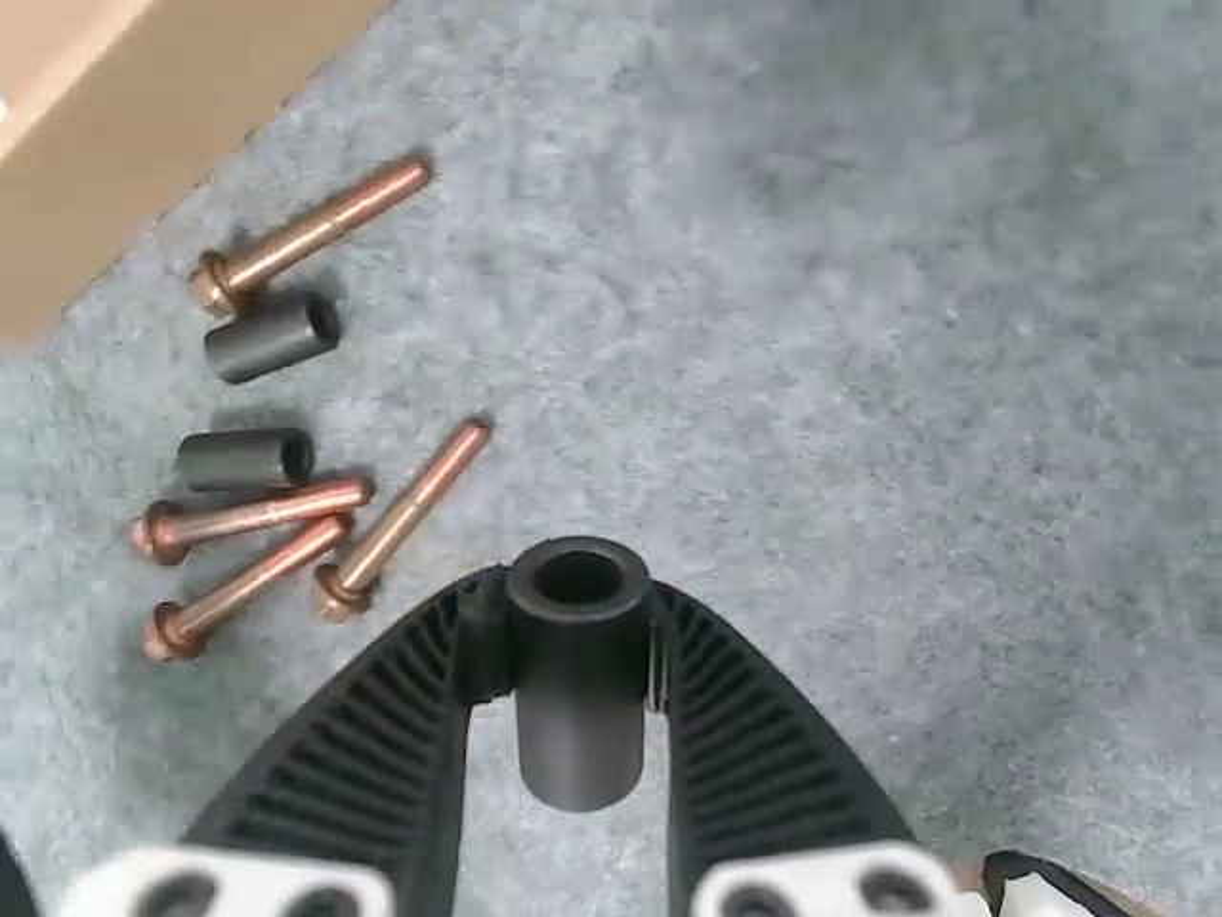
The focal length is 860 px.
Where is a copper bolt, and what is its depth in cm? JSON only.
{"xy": [222, 281], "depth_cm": 24.6}
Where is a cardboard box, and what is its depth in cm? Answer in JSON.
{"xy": [128, 94], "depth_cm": 19.9}
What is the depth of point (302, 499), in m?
0.260
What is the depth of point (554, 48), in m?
0.233
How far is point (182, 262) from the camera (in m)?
0.262
